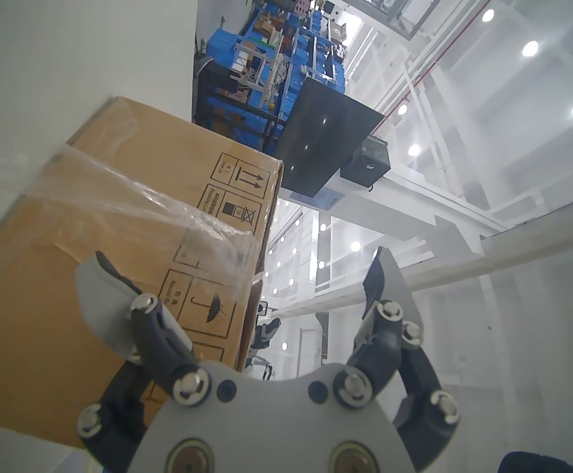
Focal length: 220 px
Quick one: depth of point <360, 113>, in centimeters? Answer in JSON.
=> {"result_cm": 192.8}
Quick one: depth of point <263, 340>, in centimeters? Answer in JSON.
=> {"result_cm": 42.6}
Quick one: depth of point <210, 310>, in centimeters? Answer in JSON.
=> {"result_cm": 12.8}
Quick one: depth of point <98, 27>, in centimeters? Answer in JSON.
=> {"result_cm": 13.1}
